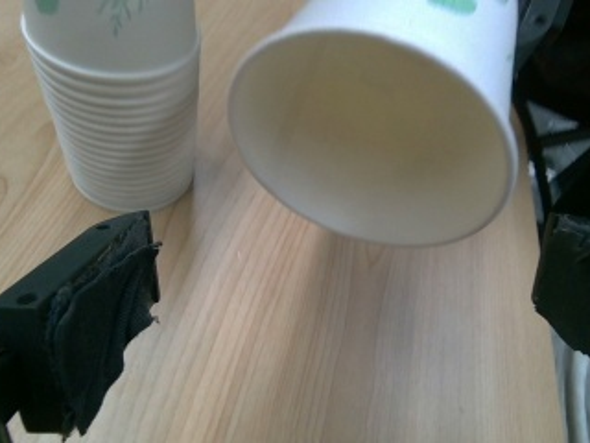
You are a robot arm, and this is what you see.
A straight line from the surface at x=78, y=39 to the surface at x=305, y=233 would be 15.7 cm long.
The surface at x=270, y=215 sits 25.8 cm from the camera.
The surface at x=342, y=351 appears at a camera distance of 21.9 cm.
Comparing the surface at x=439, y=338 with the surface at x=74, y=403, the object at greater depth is the surface at x=439, y=338.
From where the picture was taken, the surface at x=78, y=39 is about 15.0 cm away.
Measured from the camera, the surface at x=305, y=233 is 25.6 cm away.
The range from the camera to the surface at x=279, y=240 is 24.9 cm.
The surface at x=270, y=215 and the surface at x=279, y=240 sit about 1.9 cm from each other.
